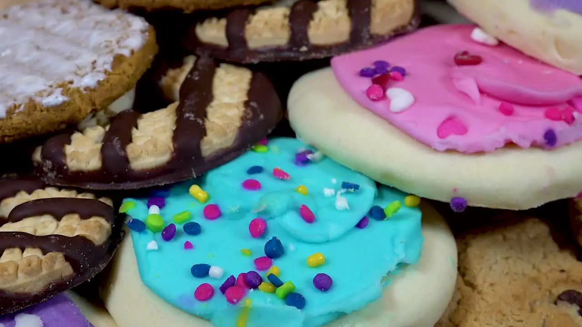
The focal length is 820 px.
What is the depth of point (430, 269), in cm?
17.7
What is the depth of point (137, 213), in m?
0.183
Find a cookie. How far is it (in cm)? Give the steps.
Pixel: (168, 132)
Opposite edges: (42, 178), (276, 94)
Apparent span = sqrt((276 - 42)^2 + (178 - 94)^2) = 249 px
Real span ≈ 5.7 cm
Distance from the camera = focal length * real span / apparent span = 820 * 5.7 / 249 = 18.8 cm
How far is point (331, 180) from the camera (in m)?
0.190
